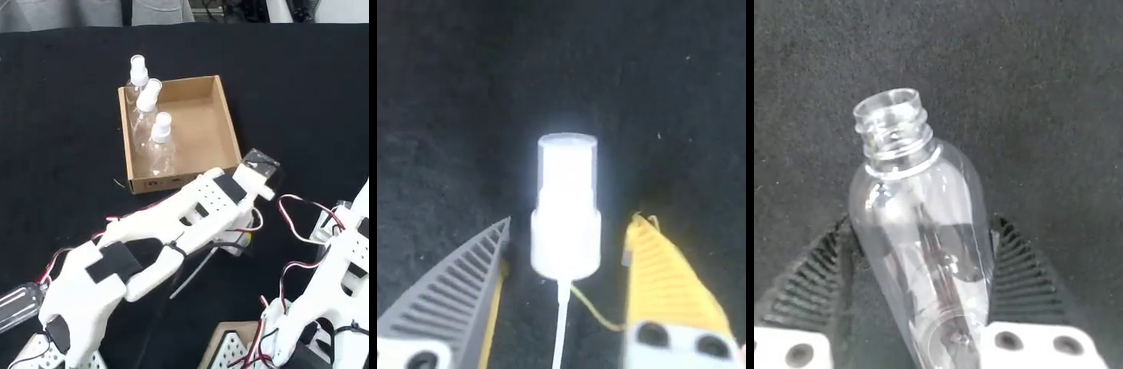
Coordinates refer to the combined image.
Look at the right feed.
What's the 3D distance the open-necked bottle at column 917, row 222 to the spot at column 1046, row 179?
Taking depth into account, the open-necked bottle at column 917, row 222 and the spot at column 1046, row 179 are 8.1 cm apart.

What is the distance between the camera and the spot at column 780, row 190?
The spot at column 780, row 190 lies at roughly 15.8 cm from the camera.

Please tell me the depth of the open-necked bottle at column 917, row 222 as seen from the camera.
The estimated depth of the open-necked bottle at column 917, row 222 from the camera is 11.4 cm.

